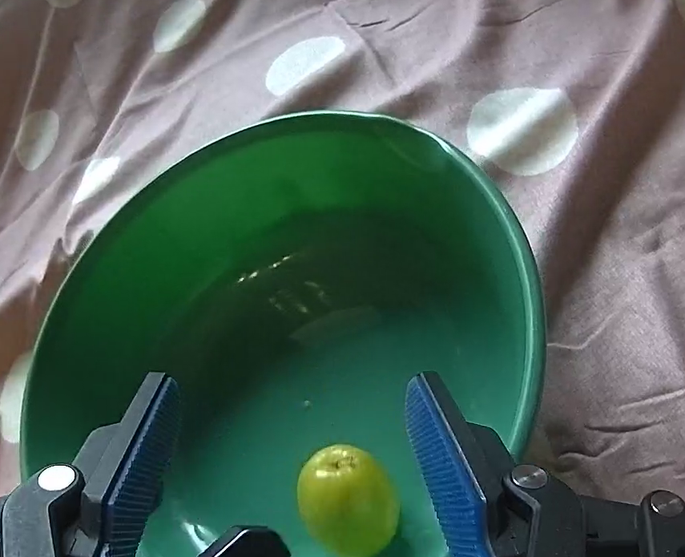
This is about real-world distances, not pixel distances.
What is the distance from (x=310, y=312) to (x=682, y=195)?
0.651 ft

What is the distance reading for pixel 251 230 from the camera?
25.1cm

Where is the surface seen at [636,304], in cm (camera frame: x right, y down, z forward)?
(12.7, 1.3, 18.7)

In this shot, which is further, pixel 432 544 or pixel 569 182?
pixel 569 182

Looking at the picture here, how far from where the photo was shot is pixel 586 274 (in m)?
0.204

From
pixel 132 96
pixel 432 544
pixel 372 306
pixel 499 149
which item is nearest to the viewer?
pixel 432 544

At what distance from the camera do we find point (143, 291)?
0.236 metres

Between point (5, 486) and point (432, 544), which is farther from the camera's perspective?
point (5, 486)

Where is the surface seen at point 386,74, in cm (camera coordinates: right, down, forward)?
(3.2, -13.8, 31.5)

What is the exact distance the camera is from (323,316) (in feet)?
0.781

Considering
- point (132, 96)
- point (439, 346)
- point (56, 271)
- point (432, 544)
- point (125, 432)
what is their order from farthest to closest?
point (132, 96) > point (56, 271) > point (439, 346) > point (432, 544) > point (125, 432)

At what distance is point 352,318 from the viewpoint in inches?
9.12

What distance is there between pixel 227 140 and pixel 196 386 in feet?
0.410

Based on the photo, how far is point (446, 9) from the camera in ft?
1.104

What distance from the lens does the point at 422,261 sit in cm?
21.8

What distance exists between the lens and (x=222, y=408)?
0.768ft

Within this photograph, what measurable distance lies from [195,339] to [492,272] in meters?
0.158

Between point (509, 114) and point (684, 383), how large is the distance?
0.174 metres

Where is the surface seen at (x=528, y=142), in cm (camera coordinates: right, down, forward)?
(10.2, -7.2, 24.8)

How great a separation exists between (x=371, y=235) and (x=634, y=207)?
132 mm

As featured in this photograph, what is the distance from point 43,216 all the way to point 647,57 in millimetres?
507

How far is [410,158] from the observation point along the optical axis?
18.3 cm

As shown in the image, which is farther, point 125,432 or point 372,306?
point 372,306
